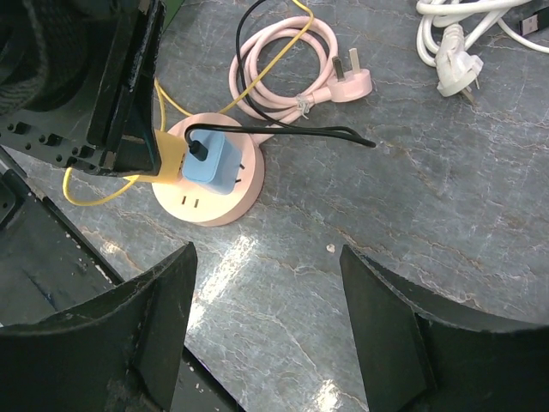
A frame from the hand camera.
To move the pale blue adapter @ (216, 173) onto the spot of the plug @ (458, 68) by the shortest path, which way does it go in the image, right or left? Format: JSON
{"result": "right"}
Suppose a toy car drives from the plug @ (458, 68) straight to the photo's left side. Does it have to cross the middle of the photo? Format: JSON
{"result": "yes"}
Using the usual image convention with the origin at the top-left corner, which has a greater row index: the plug @ (458, 68) or the pale blue adapter @ (216, 173)? Format: JSON
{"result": "the pale blue adapter"}
